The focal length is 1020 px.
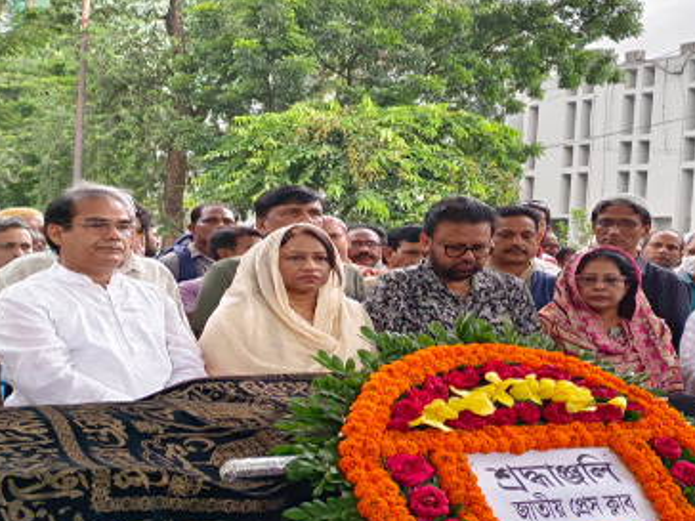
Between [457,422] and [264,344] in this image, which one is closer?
[457,422]

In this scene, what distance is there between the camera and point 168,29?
56.6 feet

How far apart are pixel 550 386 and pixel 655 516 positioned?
1.36 feet

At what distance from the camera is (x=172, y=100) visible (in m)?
16.0

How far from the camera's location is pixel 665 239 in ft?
20.0

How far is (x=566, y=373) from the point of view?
266cm

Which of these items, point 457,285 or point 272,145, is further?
point 272,145

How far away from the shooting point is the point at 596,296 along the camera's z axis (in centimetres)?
368

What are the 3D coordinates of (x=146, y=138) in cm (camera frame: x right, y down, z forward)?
(-304, -186, 1622)

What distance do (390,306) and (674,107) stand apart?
32.2 meters

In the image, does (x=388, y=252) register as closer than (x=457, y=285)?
No

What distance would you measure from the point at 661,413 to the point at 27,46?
673 inches

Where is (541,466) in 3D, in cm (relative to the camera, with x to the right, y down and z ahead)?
(47, 50, 243)

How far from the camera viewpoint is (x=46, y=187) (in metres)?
17.1

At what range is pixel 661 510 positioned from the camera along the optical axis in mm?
2442

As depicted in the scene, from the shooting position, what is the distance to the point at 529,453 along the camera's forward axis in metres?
2.44

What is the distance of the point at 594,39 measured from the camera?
1513cm

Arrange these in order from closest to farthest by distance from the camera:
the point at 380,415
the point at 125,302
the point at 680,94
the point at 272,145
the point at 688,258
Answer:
the point at 380,415 → the point at 125,302 → the point at 688,258 → the point at 272,145 → the point at 680,94

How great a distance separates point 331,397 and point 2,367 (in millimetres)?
1302

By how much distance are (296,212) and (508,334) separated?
1.78 meters

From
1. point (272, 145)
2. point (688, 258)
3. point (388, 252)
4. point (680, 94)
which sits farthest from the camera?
point (680, 94)

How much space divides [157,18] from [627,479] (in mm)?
16021

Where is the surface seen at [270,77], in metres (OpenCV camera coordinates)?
(-0.99, -2.41, 13.80)
